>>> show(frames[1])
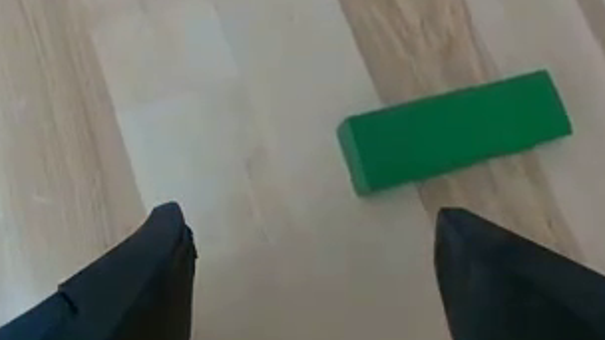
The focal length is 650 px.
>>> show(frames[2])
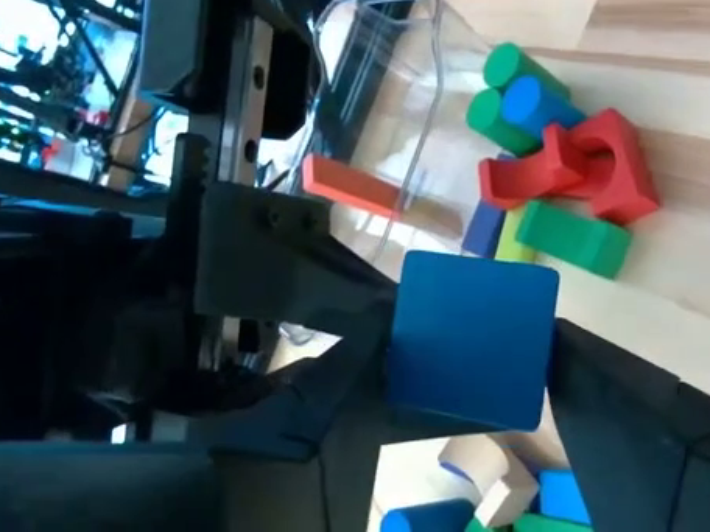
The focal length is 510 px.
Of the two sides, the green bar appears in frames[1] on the right.
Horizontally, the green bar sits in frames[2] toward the right.
